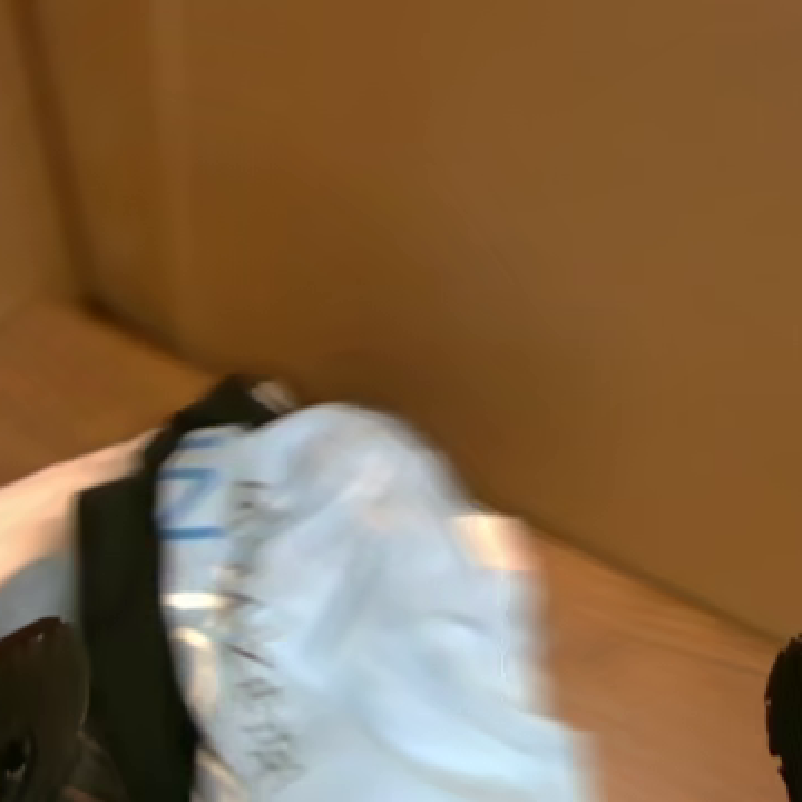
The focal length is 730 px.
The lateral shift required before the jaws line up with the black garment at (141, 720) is 121 millimeters left.
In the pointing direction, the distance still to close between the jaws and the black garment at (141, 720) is 140 millimeters.
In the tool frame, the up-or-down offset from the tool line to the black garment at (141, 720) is 179 millimeters down.
